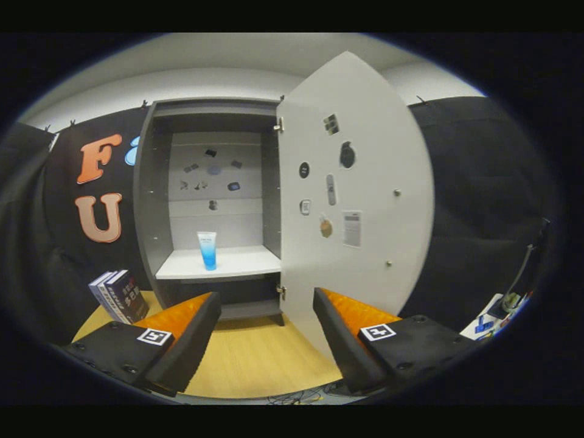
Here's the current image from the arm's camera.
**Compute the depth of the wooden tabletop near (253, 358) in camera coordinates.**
Depth: 441 mm.

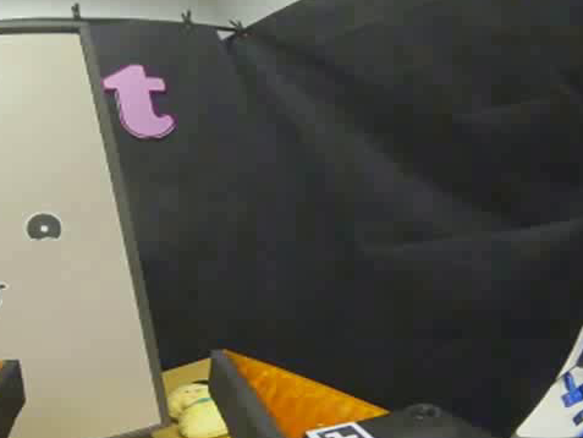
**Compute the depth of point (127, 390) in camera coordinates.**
Depth: 478 mm.

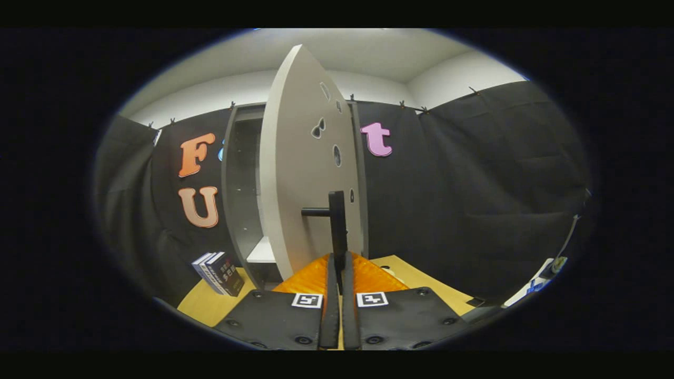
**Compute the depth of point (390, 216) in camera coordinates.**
Depth: 1176 mm.

